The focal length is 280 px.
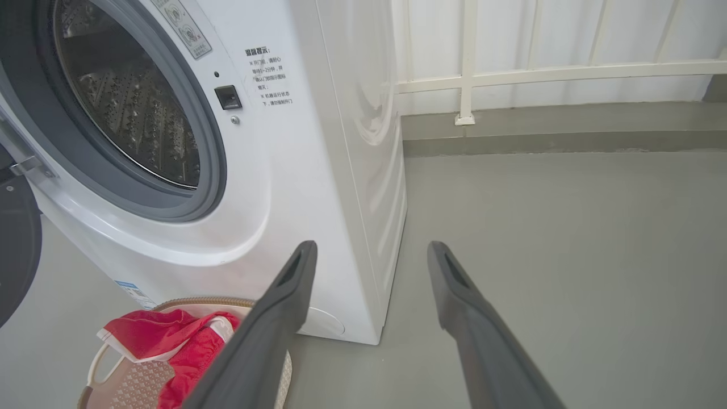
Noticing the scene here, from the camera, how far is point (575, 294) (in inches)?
19.84

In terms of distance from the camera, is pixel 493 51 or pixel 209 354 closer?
pixel 209 354

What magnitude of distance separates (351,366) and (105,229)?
0.475m

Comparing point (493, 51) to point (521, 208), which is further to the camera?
point (493, 51)

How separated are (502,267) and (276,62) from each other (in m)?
0.575

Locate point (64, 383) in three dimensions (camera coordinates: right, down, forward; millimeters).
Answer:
(-616, 369, 527)

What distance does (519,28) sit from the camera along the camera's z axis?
85.0cm

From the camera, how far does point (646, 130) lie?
0.796m

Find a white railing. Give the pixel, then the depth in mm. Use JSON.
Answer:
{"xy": [539, 76], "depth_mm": 865}

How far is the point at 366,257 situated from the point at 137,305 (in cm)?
66.3

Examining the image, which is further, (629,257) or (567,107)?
(567,107)

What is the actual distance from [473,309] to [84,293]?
106.7 centimetres

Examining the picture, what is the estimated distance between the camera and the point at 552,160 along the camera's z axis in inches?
34.50

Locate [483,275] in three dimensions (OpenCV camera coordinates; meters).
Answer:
(0.251, 0.149, 0.574)

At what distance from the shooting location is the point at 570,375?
1.314 feet

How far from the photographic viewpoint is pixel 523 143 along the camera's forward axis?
90.5cm

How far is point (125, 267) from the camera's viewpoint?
505mm

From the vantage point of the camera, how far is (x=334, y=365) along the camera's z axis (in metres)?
0.478
